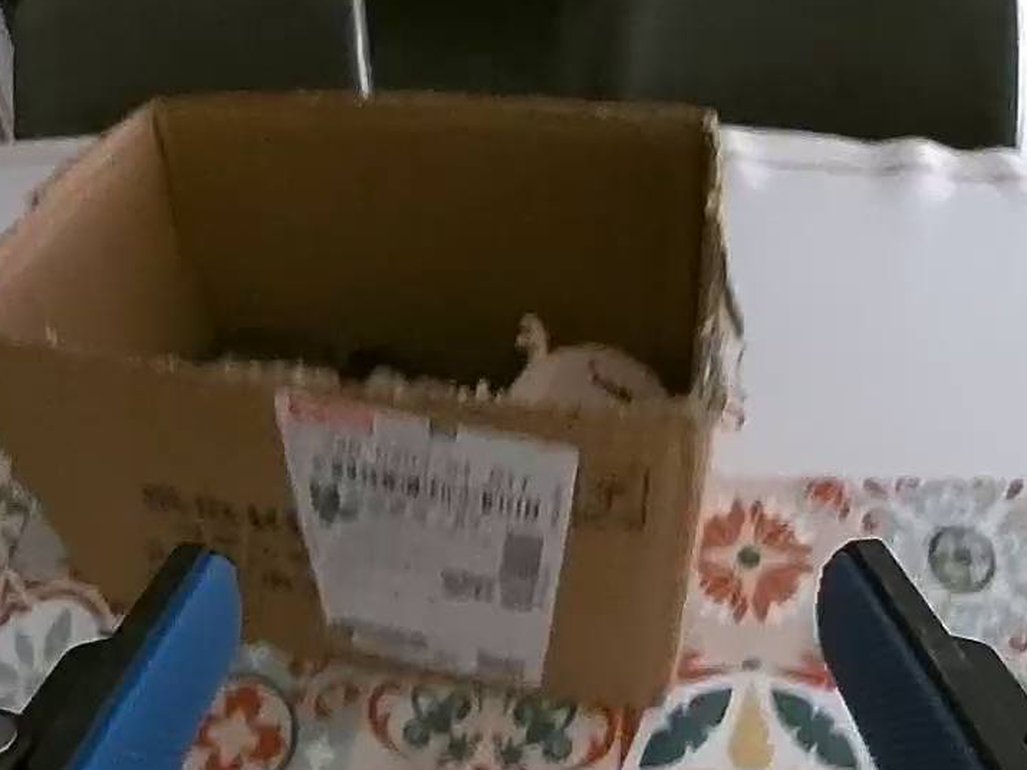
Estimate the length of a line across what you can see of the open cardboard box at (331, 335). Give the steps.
Real span: about 20.4 cm
Edges: (315, 654), (344, 95)
Apparent span = sqrt((344 - 315)^2 + (654 - 95)^2) = 560 px
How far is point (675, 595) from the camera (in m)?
0.23
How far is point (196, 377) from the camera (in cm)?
20.9
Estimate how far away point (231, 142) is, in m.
0.34
